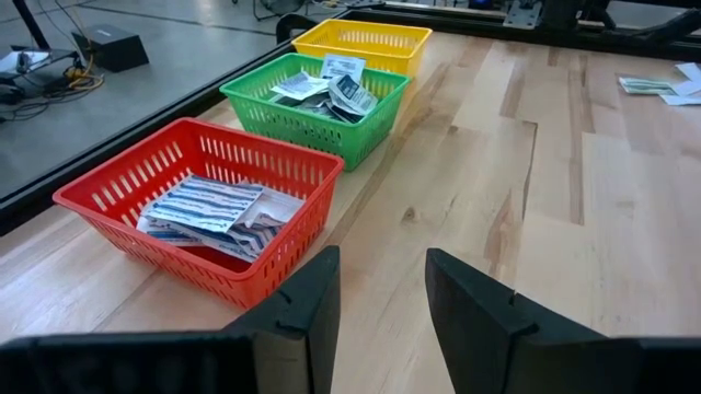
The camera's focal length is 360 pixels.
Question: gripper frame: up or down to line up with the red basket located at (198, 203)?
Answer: To aim directly at the red basket located at (198, 203), the end effector must shift, in its own frame, down.

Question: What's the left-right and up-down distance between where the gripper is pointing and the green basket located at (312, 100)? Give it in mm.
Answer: Approximately 50 millimetres to the left and 30 millimetres up.

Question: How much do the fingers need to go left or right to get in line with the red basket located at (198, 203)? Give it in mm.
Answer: It's 118 millimetres to the left.

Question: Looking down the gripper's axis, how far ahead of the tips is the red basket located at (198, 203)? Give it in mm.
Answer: Looks like 133 millimetres.

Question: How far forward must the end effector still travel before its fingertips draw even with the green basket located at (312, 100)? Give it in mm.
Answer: 249 millimetres in the pointing direction.

